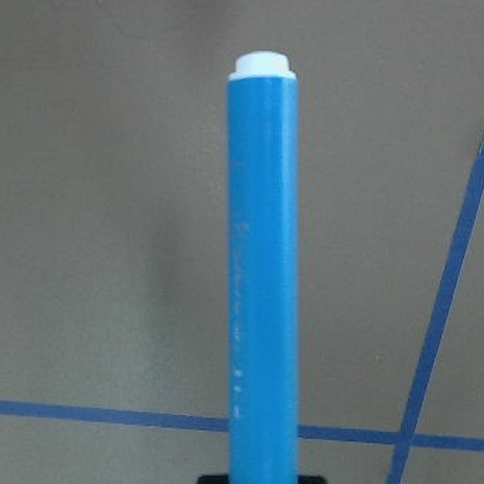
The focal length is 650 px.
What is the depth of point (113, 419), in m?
0.409
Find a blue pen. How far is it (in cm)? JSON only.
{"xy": [263, 91], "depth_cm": 13.8}
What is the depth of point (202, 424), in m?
0.413
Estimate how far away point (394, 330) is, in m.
0.400
